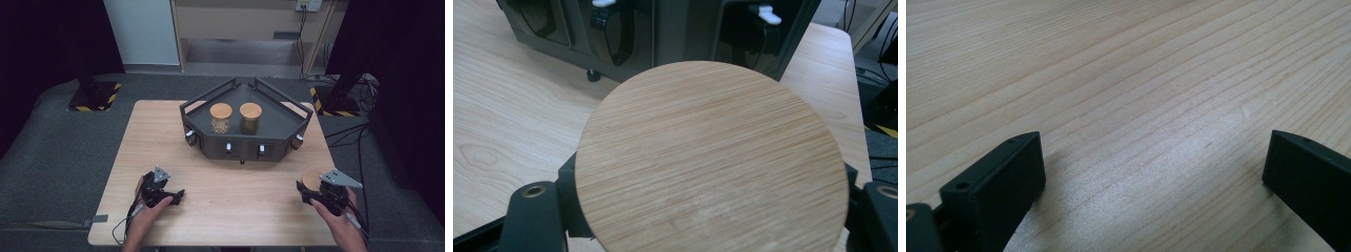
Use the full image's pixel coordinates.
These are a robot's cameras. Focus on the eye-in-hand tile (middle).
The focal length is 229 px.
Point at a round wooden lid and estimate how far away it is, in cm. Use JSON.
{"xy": [710, 157], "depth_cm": 6.5}
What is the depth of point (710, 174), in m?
0.06
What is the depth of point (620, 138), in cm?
6.9
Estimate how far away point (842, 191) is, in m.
0.06
